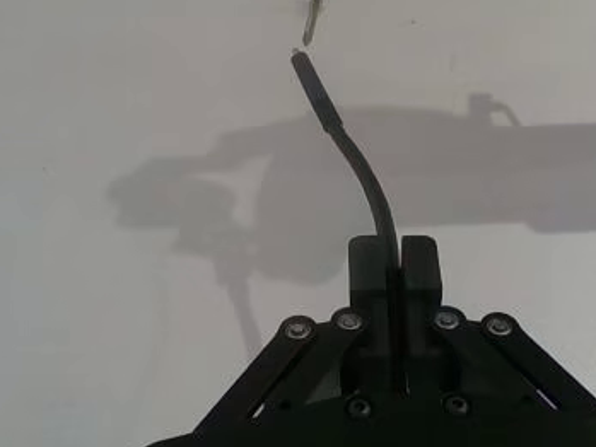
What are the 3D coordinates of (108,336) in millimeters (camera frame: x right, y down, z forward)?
(-73, 44, 269)

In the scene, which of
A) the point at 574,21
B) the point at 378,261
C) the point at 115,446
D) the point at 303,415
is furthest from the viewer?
the point at 574,21

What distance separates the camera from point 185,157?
0.319 metres

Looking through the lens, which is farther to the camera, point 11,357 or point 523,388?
point 11,357

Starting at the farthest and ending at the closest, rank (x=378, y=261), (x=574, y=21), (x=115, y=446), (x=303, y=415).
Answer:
1. (x=574, y=21)
2. (x=115, y=446)
3. (x=378, y=261)
4. (x=303, y=415)

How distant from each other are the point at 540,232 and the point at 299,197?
10.3 centimetres

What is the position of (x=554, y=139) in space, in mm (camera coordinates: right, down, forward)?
(117, -39, 296)

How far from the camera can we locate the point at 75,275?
0.288m

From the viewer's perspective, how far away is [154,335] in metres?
0.267

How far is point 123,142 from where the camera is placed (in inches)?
12.96

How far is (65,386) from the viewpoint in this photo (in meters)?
0.260

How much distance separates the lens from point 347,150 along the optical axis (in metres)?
0.298

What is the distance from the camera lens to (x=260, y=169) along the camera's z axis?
30.7 centimetres

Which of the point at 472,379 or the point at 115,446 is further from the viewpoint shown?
the point at 115,446

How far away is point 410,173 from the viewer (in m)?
0.295

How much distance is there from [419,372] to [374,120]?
194 millimetres

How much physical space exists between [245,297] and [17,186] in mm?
128

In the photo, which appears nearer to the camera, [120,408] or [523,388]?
[523,388]

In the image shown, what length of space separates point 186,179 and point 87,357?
0.089 meters

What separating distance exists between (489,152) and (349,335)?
0.583 feet

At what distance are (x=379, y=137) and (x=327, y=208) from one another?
4.7 centimetres

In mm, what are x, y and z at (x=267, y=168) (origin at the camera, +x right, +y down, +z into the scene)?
(-13, -25, 307)

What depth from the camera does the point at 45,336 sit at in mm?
273
